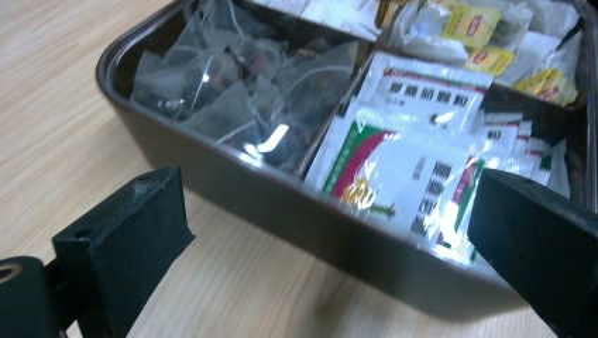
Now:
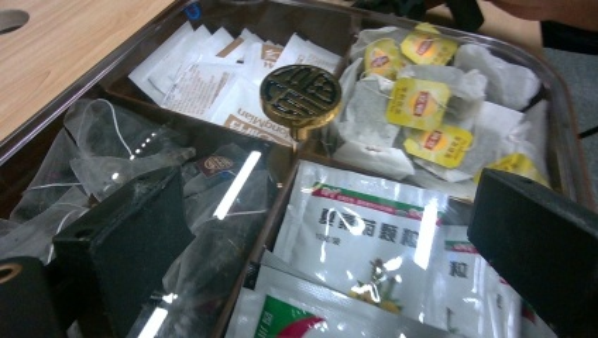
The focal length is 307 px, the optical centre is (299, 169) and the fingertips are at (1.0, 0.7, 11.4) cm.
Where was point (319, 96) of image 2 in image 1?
out of view
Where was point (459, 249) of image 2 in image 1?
[495, 125]
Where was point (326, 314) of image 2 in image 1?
[398, 130]
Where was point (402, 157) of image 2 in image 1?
[459, 46]
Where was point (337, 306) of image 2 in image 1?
[407, 125]
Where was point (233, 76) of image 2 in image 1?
[316, 0]
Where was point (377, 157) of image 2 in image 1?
[439, 47]
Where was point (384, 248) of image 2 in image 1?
[439, 107]
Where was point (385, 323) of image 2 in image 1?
[441, 136]
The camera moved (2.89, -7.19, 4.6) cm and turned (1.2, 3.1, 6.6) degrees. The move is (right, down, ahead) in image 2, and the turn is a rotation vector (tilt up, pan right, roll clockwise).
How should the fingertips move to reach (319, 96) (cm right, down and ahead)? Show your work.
Match in image 1: out of view, so can't triangulate
Estimated depth ≈ 11.8 cm
Right of the camera = (x - centre x) * depth / focal length = (319 - 299) * 11.8 / 307 = 0.8 cm
Down from the camera = (y - centre y) * depth / focal length = (96 - 169) * 11.8 / 307 = -2.8 cm
Offset = (right, down, depth) - fingertips = (0.8, -2.8, 11.8) - (1.0, 0.7, 11.4) = (-0.2, -3.5, 0.4) cm
Between the fingers? no
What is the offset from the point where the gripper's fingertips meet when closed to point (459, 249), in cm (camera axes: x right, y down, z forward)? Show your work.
Match in image 1: (495, 125)
Lens distortion: small
Corrected for the turn = (495, 125) rotated by (-1.2, -3.1, -6.6) degrees = (466, 112)
Shift in y = 112 - 249 = -137 px
Pixels from centre = 112 - 169 = -57 px
Depth = (focal length * move down - pixels from centre * move ahead) / shift = (307 * (-7.19) - (-57) * 4.6) / (-137) = (-2207.33 - (-262.2)) / (-137) = -1945.13 / (-137) = 14.2 cm
Right of the camera = (x - centre x) * depth / focal length = (459 - 299) * 14.2 / 307 = 7.4 cm
Down from the camera = (y - centre y) * depth / focal length = (249 - 169) * 14.2 / 307 = 3.7 cm
Offset = (right, down, depth) - fingertips = (7.4, 3.7, 14.2) - (1.0, 0.7, 11.4) = (6.4, 3.0, 2.8) cm
Between the fingers? no
